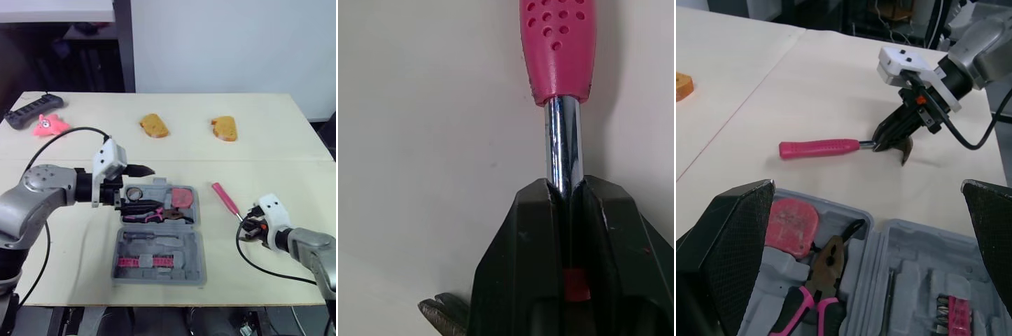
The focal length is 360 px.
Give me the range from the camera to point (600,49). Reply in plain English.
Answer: Roughly 10.3 cm.
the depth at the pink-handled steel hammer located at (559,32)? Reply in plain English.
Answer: The depth is 9.6 cm.
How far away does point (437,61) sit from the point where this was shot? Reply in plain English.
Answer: 11.2 cm from the camera.
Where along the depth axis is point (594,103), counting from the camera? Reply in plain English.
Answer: Maybe 10.1 cm.
